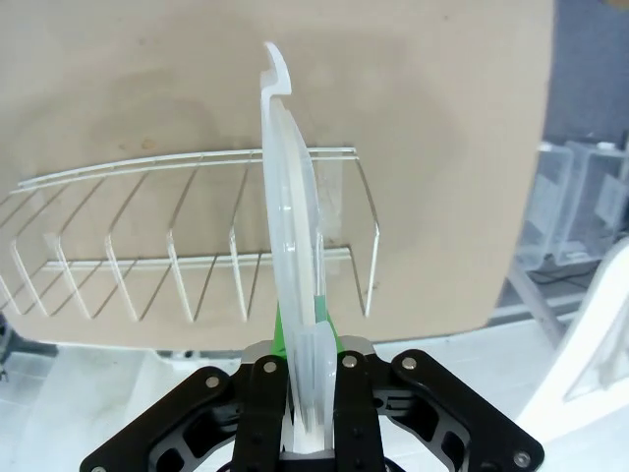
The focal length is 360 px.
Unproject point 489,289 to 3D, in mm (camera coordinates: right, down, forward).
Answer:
(181, 48, 336)

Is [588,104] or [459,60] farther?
[588,104]

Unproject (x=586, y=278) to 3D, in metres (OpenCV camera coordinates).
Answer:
(1.498, 0.197, 1.561)

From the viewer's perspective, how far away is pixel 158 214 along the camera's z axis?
0.891ft

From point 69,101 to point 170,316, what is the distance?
22.0 cm

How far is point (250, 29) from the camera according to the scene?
20.3cm

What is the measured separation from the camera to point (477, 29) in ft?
0.67

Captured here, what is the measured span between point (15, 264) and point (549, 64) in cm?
54.0

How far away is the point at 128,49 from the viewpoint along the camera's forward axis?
201mm

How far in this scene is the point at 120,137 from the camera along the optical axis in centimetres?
23.5

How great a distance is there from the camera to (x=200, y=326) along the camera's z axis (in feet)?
1.12

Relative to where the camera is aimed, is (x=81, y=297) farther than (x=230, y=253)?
Yes

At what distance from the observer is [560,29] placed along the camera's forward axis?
0.91 meters

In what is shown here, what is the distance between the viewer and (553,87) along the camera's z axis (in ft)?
3.39

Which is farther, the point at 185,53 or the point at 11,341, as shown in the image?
the point at 11,341

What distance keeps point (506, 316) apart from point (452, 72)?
5.700ft

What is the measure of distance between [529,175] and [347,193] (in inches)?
6.38
